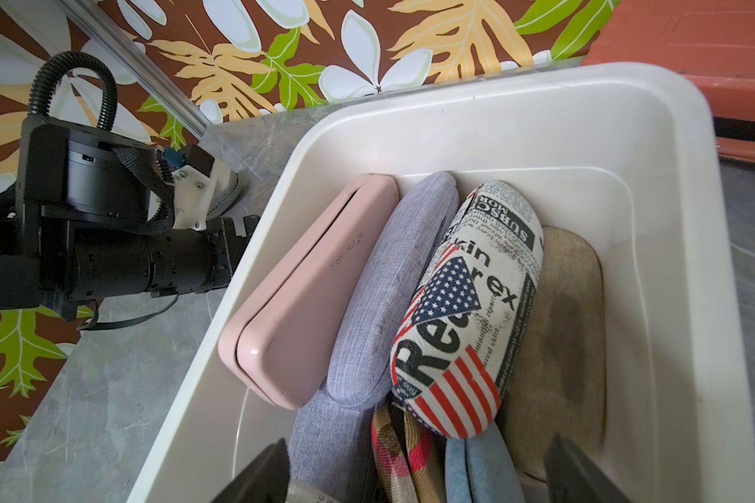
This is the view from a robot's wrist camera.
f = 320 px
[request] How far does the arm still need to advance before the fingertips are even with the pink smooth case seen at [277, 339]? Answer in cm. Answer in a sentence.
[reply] The fingertips would draw even with the pink smooth case after a forward move of 6.9 centimeters.
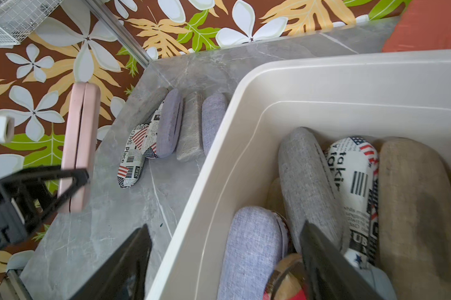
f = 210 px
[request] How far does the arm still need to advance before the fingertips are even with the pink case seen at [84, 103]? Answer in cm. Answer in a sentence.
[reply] The fingertips would draw even with the pink case after a forward move of 19.0 centimeters.
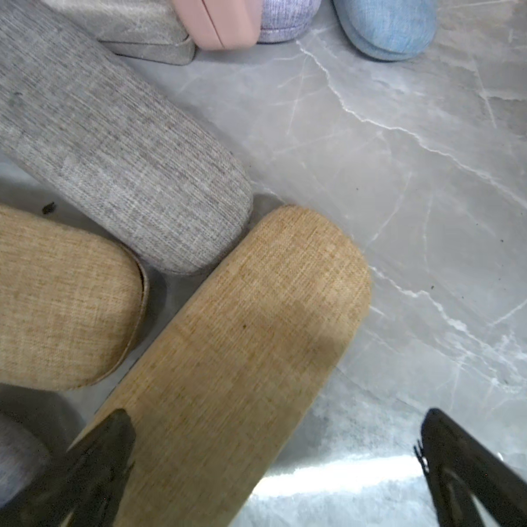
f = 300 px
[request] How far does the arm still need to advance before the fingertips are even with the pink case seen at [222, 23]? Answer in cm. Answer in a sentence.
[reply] The fingertips would draw even with the pink case after a forward move of 8.5 centimeters.
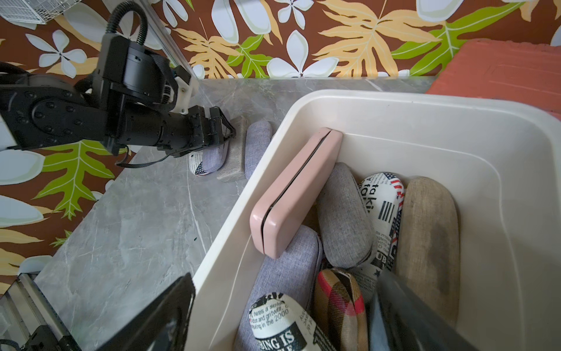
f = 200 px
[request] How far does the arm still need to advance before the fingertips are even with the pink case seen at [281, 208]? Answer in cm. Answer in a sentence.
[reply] The fingertips would draw even with the pink case after a forward move of 8.1 centimeters.
